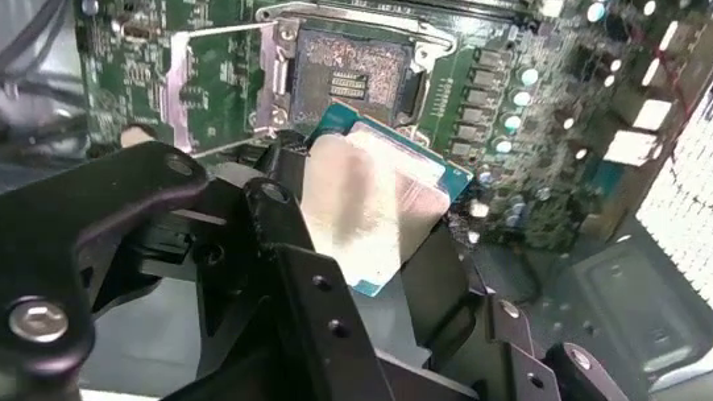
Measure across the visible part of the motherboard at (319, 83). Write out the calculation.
Real size ≈ 30.5 cm
Edges: (86, 83), (668, 83)
Size in the image = 668 - 86 = 582 px
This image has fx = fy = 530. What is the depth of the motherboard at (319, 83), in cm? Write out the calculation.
Distance = focal length · real size / size in the image = 530 · 30.5 / 582 = 27.8 cm
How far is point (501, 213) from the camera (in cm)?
32.7
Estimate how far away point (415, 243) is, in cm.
15.2
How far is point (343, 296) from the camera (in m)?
0.09
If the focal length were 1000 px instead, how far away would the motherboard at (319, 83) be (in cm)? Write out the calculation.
Distance = focal length · real size / size in the image = 1000 · 30.5 / 582 = 52.4 cm
